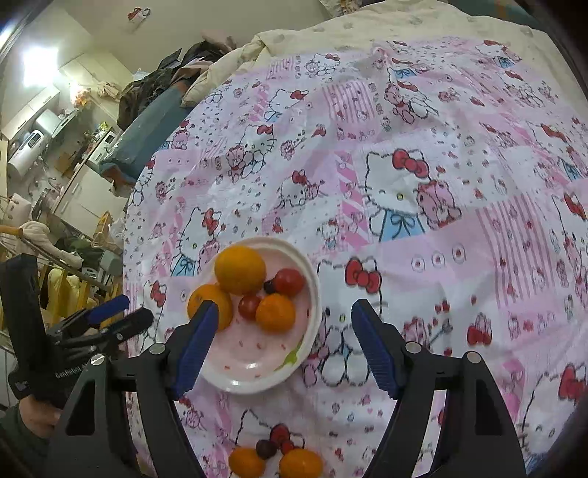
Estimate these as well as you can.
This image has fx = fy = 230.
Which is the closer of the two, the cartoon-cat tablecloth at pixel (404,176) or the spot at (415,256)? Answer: the spot at (415,256)
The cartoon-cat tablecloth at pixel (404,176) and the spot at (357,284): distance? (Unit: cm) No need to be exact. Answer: approx. 14 cm
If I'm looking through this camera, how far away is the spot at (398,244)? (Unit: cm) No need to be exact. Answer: approx. 21 cm
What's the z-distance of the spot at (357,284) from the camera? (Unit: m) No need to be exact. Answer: approx. 0.22 m
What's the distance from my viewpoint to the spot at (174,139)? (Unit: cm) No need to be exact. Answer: approx. 47 cm
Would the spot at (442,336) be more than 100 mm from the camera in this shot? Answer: yes
